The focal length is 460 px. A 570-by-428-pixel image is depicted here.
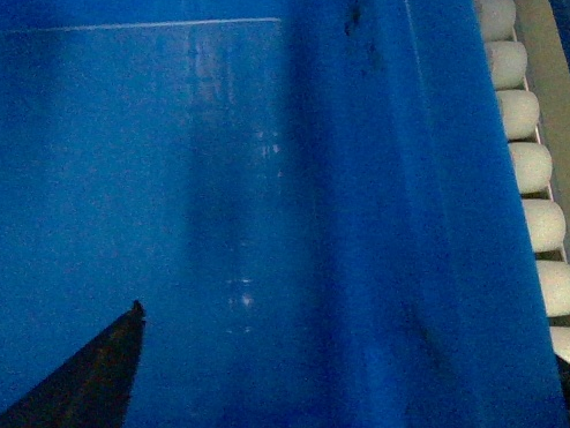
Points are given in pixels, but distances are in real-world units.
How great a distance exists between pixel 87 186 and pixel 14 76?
8.6cm

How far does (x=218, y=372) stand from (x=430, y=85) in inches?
6.77

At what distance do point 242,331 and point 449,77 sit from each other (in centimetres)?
16.8

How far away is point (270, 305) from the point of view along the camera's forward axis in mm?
227

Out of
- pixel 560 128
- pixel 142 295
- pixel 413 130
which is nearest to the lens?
pixel 413 130

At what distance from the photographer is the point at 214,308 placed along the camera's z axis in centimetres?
22.5

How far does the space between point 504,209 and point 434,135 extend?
1.7 centimetres

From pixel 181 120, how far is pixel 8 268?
12.0 cm

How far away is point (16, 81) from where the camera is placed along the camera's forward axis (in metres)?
0.263

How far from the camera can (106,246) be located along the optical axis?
0.234 meters

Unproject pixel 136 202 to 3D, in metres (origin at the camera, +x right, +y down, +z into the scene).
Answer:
(-0.079, -0.006, 0.242)

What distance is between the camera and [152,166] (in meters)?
0.249

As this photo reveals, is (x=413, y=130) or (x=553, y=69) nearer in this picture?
(x=413, y=130)

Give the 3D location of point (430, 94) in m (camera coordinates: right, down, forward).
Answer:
(0.026, -0.022, 0.085)

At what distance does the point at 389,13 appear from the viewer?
0.326 feet

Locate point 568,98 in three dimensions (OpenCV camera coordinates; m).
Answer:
(0.176, -0.072, 0.294)

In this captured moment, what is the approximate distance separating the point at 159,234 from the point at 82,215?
4.4 cm

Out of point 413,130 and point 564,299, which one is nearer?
point 413,130

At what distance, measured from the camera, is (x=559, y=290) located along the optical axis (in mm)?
244

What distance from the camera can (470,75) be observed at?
8.4cm

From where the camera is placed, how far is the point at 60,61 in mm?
268

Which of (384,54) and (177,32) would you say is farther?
(177,32)

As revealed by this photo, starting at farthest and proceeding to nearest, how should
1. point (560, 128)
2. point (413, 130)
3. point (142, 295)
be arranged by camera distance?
point (560, 128)
point (142, 295)
point (413, 130)
